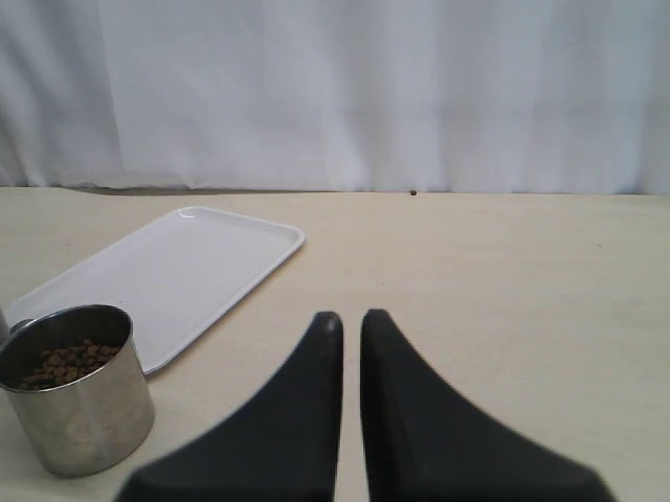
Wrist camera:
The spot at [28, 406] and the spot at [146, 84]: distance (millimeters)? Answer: 472 mm.
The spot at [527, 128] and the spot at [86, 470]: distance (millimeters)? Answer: 573 mm.
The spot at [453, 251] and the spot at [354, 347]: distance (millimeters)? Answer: 190 mm.
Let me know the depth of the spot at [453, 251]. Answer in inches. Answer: 22.2 in.
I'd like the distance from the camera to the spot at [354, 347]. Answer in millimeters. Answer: 432 mm.
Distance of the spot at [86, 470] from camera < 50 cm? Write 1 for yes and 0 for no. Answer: 1
